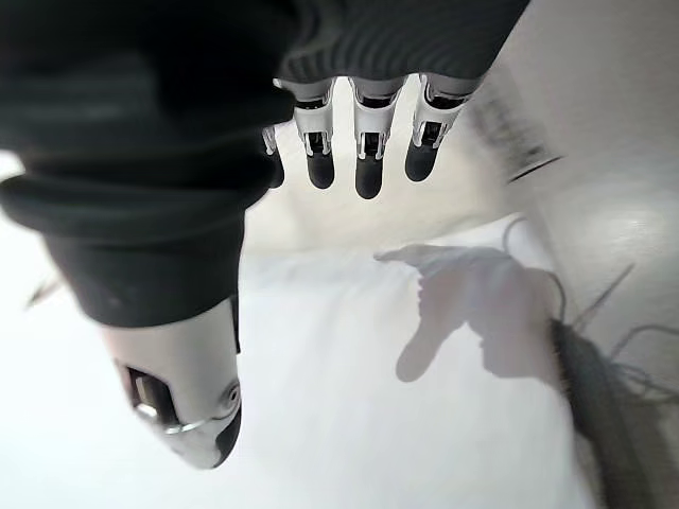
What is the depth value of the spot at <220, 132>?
About 51 millimetres
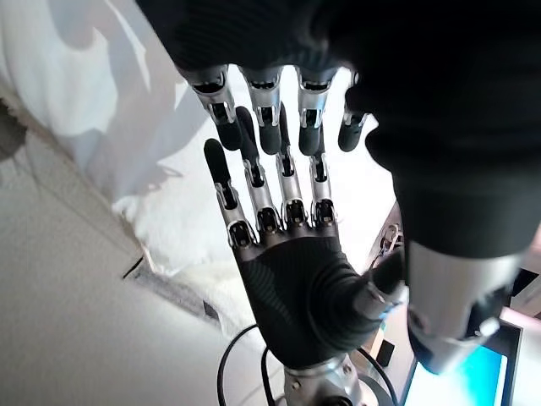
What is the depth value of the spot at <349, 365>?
About 210 millimetres
